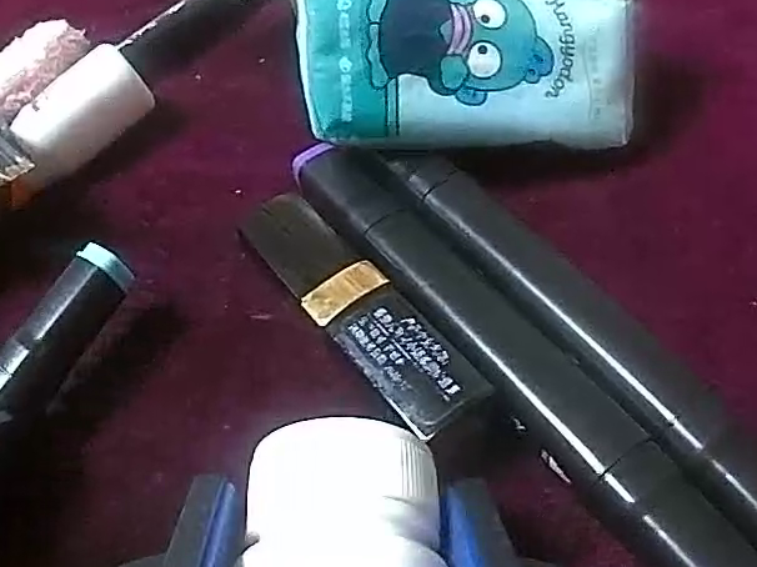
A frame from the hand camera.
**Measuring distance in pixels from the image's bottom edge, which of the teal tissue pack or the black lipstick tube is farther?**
The teal tissue pack

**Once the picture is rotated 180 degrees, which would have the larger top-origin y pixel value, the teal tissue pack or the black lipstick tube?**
The teal tissue pack

